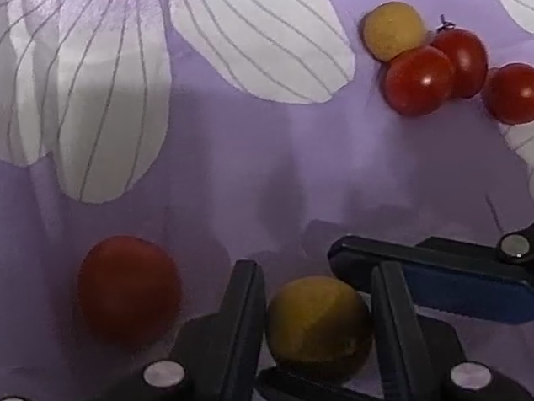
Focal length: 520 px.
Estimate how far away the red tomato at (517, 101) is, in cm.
23.0
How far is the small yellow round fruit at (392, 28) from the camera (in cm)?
21.5
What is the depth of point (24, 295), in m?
0.108
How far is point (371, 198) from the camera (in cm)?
18.4
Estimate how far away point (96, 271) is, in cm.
11.9
